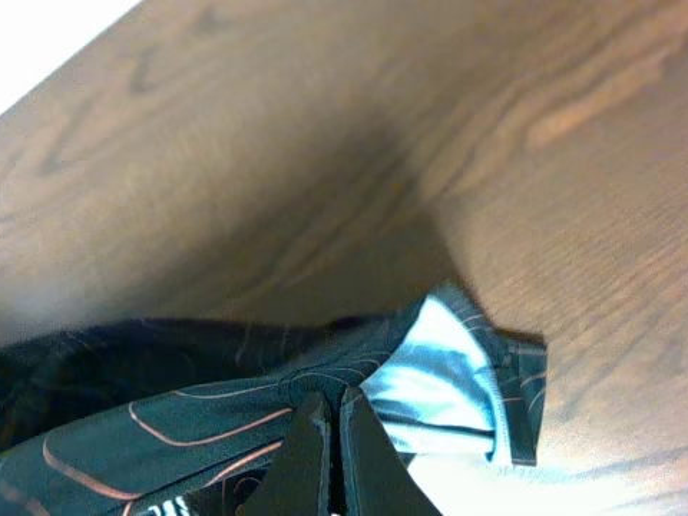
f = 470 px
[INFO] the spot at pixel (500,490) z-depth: 13.1 inches
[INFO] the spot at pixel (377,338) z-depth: 14.1 inches
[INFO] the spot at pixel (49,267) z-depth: 18.8 inches
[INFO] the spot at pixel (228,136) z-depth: 16.8 inches
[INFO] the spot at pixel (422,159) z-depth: 14.6 inches
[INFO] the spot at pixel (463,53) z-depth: 14.5 inches
